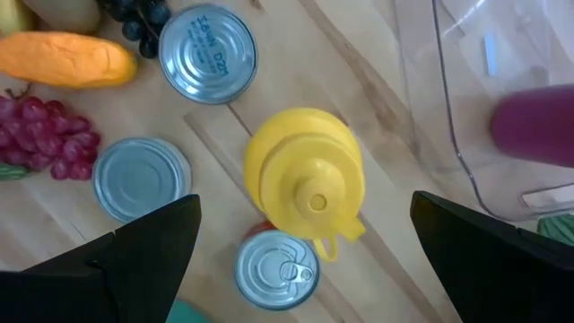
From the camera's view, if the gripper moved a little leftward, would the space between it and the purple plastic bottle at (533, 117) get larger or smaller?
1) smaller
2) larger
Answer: 2
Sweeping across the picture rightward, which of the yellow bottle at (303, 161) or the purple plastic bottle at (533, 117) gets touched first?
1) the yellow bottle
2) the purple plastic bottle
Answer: 1
